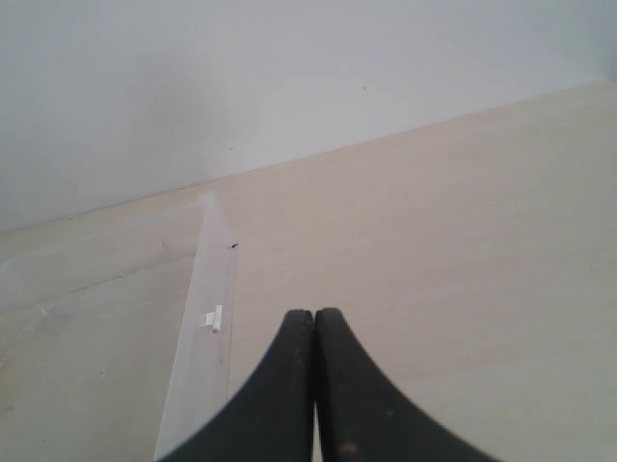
Question: I'd like the distance from the camera to the surface at (573, 133). (Unit: cm) A rough figure will do. Write numbers in words.
Answer: Fifty-six centimetres

Question: How far into the scene is the surface at (231, 304), counting from the camera (cm)? A rough figure will do. Write numbers in words.
Answer: Forty-five centimetres

Question: Estimate depth: the surface at (322, 40). (Unit: cm) A rough figure will do. Write numbers in words.
Answer: Sixty-one centimetres

Question: The surface at (433, 115) farther than the surface at (415, 207) by (cm)? A rough figure will do. Write numbers in words.
Answer: Seventeen centimetres

Question: Compare the depth of the surface at (548, 254) and the surface at (148, 256). Which is farther?
Answer: The surface at (148, 256)

